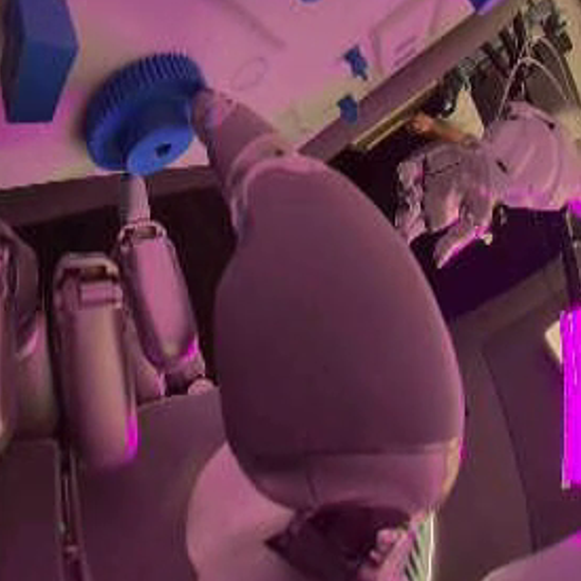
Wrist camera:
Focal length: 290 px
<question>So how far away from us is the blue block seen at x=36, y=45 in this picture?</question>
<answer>approx. 0.030m</answer>
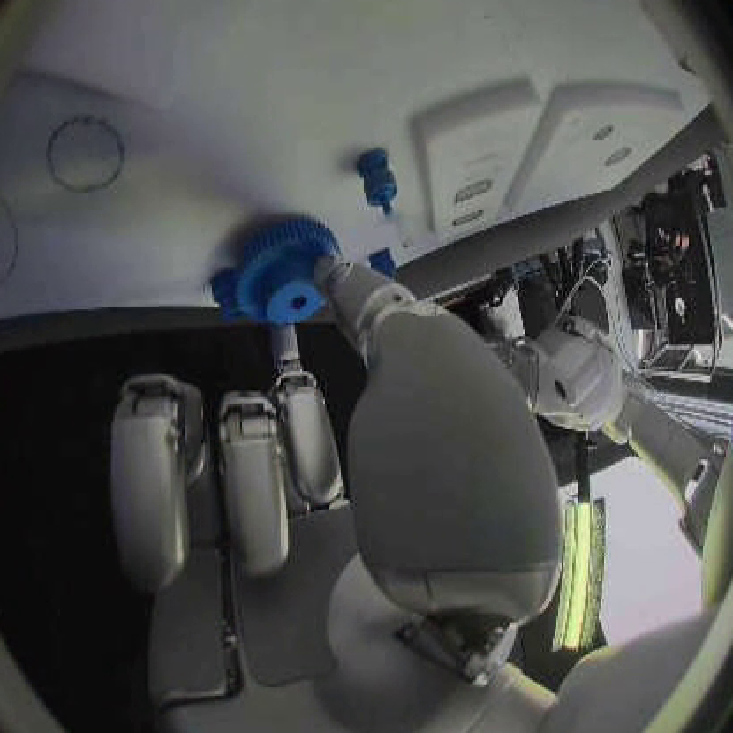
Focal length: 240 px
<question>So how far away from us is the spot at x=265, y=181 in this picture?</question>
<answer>approx. 0.079m</answer>
